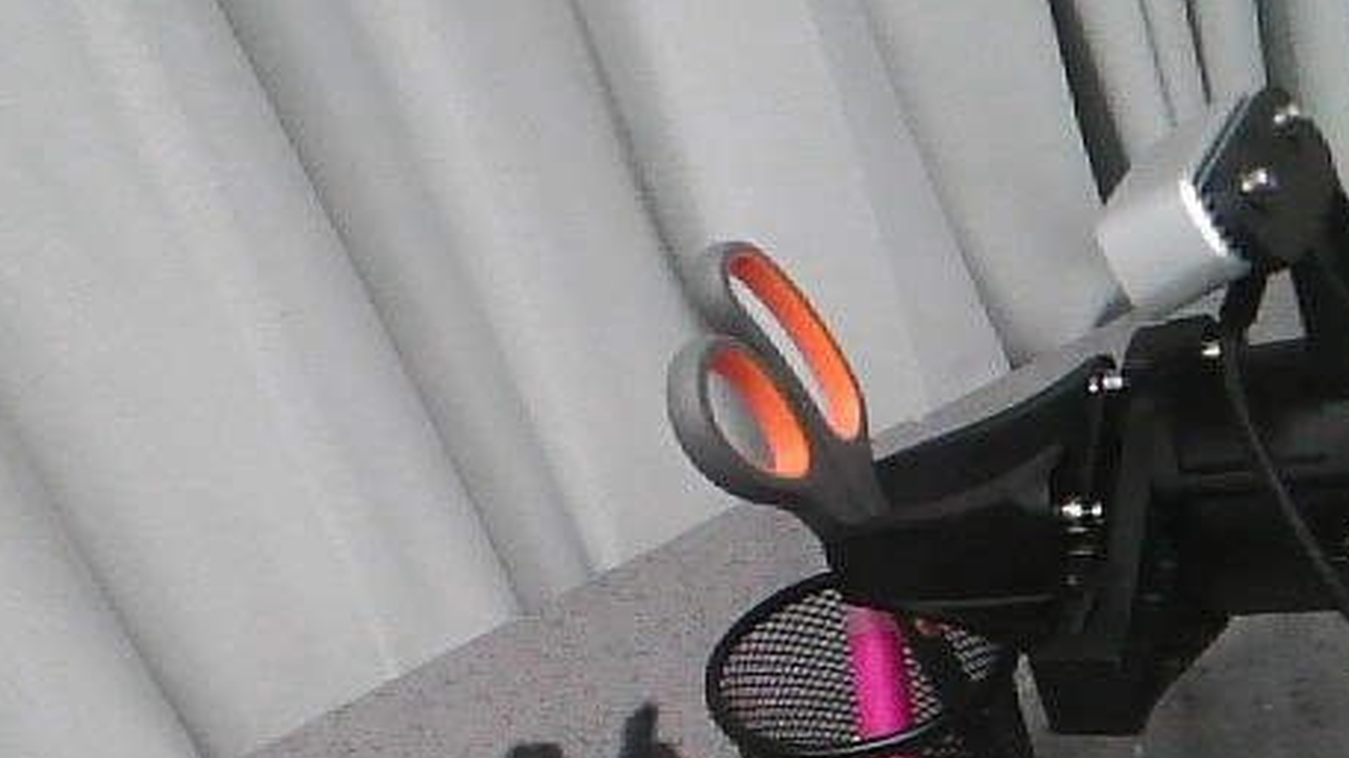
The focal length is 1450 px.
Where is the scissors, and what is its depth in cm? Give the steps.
Location: (813, 464)
Opposite edges: (694, 265), (828, 531)
Apparent size = √((828 − 694)² + (531 − 265)²) = 298 px
Real size ≈ 7.5 cm
Distance from the camera = focal length × real size ÷ apparent size = 1450 × 7.5 ÷ 298 = 36.5 cm
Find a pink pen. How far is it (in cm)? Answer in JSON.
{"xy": [878, 656], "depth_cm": 41.9}
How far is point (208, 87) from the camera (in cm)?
56.1
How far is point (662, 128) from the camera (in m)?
0.67
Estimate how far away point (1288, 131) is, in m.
0.29
